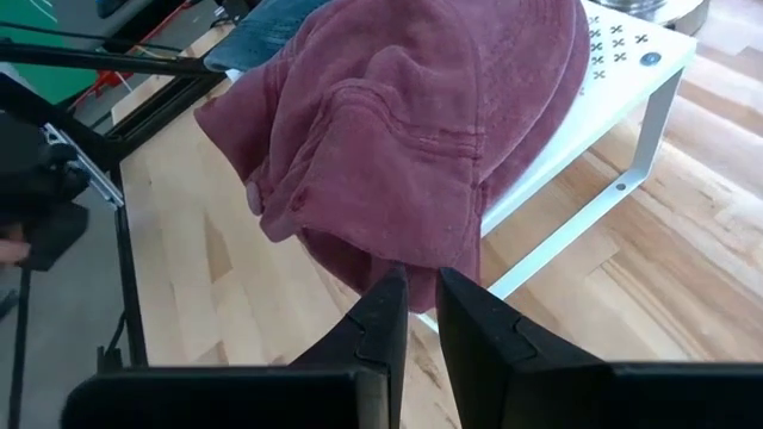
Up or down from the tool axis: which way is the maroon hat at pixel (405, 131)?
up
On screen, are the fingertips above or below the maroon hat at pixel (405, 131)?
below
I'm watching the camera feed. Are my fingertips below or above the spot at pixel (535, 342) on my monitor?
above
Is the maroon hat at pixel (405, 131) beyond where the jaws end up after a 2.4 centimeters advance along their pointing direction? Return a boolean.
true
